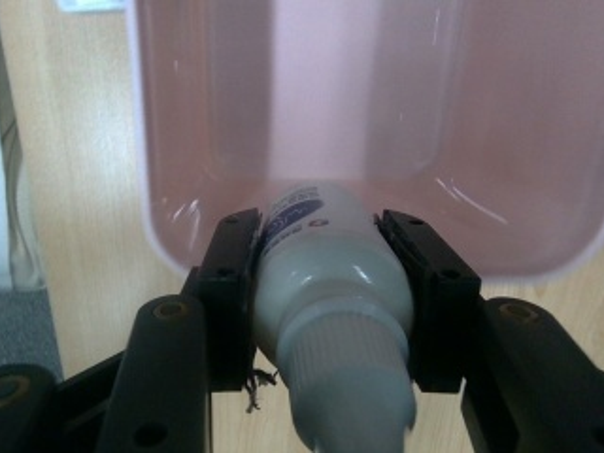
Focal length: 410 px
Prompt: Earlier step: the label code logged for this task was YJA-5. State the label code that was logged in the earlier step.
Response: The label code logged earlier was YJA-5.

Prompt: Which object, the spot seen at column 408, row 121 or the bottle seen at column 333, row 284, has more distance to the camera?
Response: The spot seen at column 408, row 121 is more distant.

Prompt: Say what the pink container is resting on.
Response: The pink container is on a light wooden surface.

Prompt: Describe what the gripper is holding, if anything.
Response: The gripper is holding a whitish plastic bottle with a ribbed cap.

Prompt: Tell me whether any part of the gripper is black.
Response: Yes, it is.

